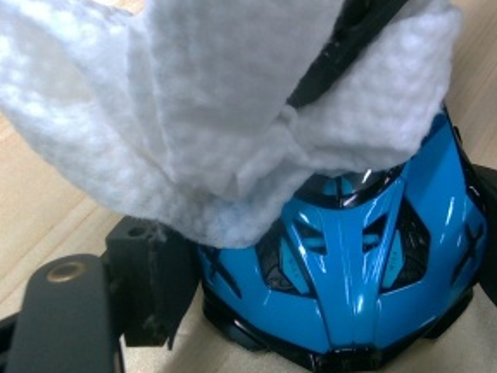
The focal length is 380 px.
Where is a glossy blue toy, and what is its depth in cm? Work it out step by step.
Location: (351, 282)
Edge pixels: (225, 332), (483, 203)
Span in pixels = sqrt((483 - 225)^2 + (332 - 203)^2) = 288 px
Physical span: about 6.1 cm
Depth = focal length * physical span / span in pixels = 380 * 6.1 / 288 = 8.0 cm
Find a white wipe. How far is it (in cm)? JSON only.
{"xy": [142, 95], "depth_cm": 6.3}
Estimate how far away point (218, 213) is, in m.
0.078
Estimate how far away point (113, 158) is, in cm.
6.6
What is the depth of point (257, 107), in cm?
6.2
